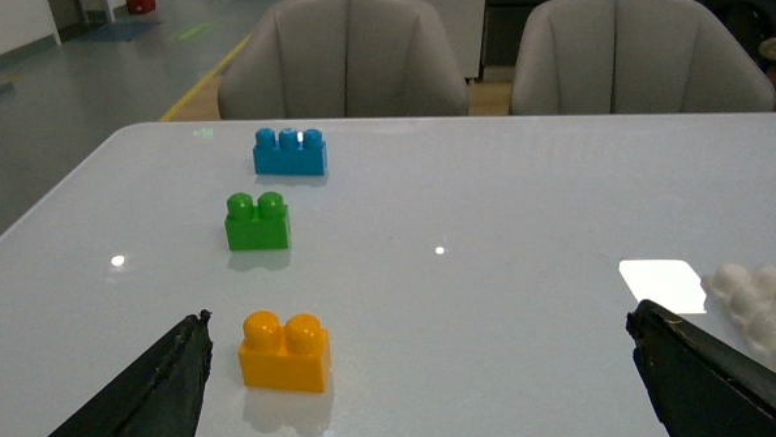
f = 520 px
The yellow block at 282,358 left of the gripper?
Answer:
Yes.
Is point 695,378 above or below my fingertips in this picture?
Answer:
In the picture, point 695,378 is below the fingertips.
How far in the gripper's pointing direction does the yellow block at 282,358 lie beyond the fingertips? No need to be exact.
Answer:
About 0.19 m along the axis.
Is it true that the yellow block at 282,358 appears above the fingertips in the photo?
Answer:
No.
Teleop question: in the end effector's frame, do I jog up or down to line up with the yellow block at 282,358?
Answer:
It's down.
